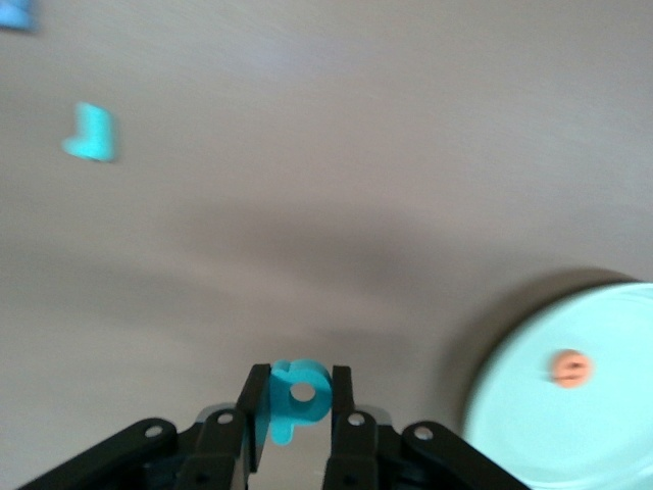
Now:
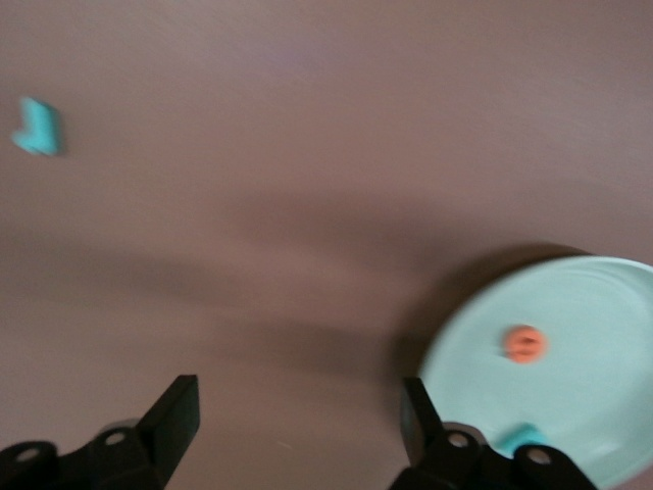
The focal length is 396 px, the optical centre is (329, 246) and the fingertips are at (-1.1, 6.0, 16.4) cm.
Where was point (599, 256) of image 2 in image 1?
[649, 283]
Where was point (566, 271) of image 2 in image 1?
[619, 296]
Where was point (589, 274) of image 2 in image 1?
[639, 299]
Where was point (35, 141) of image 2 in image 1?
[87, 148]
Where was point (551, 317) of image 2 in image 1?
[598, 341]
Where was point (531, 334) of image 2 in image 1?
[577, 359]
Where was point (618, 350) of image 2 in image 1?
out of view
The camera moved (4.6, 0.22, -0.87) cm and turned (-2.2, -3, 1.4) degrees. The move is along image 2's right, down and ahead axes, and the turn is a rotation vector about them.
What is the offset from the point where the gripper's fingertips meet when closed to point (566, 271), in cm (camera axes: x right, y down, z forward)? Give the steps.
Same point in image 1: (619, 296)
Lens distortion: small
Corrected for the turn = (619, 296) rotated by (2.2, 3, -1.4) degrees = (652, 275)
Parallax in x = 652 - 566 = 86 px
Pixels from centre = 652 - 329 = 323 px
Depth = (focal length × move right - pixels from centre × move ahead) / parallax = (396 × 4.6 - 323 × (-0.87)) / 86 = (1821.6 - (-281.01)) / 86 = 2102.61 / 86 = 24.4 cm
Right of the camera ≈ 14.8 cm
Down from the camera ≈ 1.5 cm
Offset = (right, down, depth) - fingertips = (14.8, 1.5, 24.4) - (-1.1, 6.0, 16.4) = (15.9, -4.5, 8.0) cm
Between the fingers? no
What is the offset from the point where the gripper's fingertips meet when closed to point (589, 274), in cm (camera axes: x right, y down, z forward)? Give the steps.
Same point in image 1: (639, 299)
Lens distortion: small
Corrected for the turn = (639, 299) rotated by (2.2, 3, -1.4) degrees = (674, 277)
Parallax in x = 674 - 589 = 85 px
Pixels from centre = 674 - 329 = 345 px
Depth = (focal length × move right - pixels from centre × move ahead) / parallax = (396 × 4.6 - 345 × (-0.87)) / 85 = (1821.6 - (-300.15)) / 85 = 2121.75 / 85 = 25.0 cm
Right of the camera ≈ 16.7 cm
Down from the camera ≈ 1.7 cm
Offset = (right, down, depth) - fingertips = (16.7, 1.7, 25.0) - (-1.1, 6.0, 16.4) = (17.8, -4.3, 8.6) cm
Between the fingers? no
